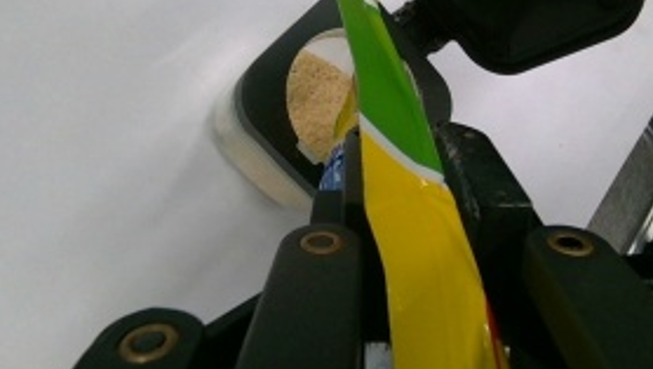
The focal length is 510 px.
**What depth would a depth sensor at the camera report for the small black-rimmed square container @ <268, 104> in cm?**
18.4

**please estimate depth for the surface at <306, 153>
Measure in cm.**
18.8

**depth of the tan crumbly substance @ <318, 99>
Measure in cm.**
19.3

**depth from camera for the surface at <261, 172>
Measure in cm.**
25.3

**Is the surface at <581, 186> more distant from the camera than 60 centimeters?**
No.

